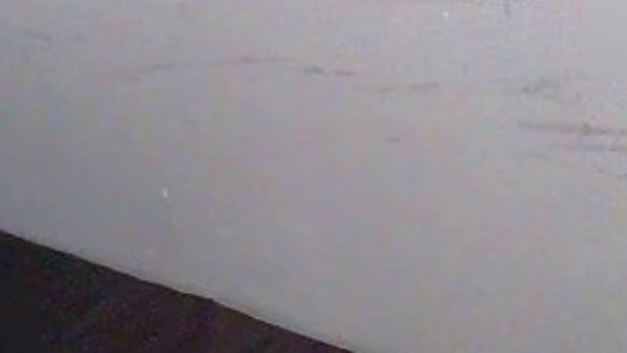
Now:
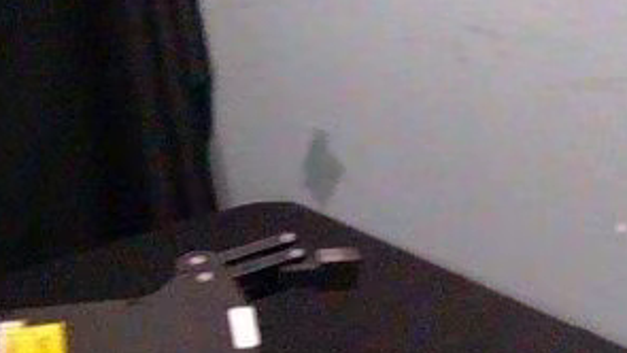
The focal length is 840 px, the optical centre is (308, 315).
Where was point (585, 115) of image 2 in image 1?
[123, 102]
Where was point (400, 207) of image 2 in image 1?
[11, 199]
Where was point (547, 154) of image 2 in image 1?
[105, 138]
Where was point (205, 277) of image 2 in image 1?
out of view
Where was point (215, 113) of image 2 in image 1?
out of view
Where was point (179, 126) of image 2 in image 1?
out of view
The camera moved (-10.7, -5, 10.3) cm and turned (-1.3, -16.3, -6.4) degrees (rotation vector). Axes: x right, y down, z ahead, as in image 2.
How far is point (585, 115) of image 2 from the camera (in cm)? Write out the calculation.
Same point in image 1: (123, 102)
Lens distortion: small
Without the rotation = (123, 102) rotated by (1.3, 16.3, 6.4) degrees = (390, 80)
Shift in x = 390 − 585 = -195 px
Pixels from centre = 390 − 308 = 82 px
Depth = (focal length × move right − pixels from centre × move ahead) / shift = (840 × (-10.7) − 82 × 10.3) / (-195) = (-8988 − 844.6) / (-195) = -9832.6 / (-195) = 50.4 cm
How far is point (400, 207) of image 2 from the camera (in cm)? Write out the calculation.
Same point in image 1: (11, 199)
Lens distortion: small
Without the rotation = (11, 199) rotated by (1.3, 16.3, 6.4) degrees = (275, 168)
Shift in x = 275 − 400 = -125 px
Pixels from centre = 275 − 308 = -33 px
Depth = (focal length × move right − pixels from centre × move ahead) / shift = (840 × (-10.7) − (-33) × 10.3) / (-125) = (-8988 − (-339.9)) / (-125) = -8648.1 / (-125) = 69.2 cm
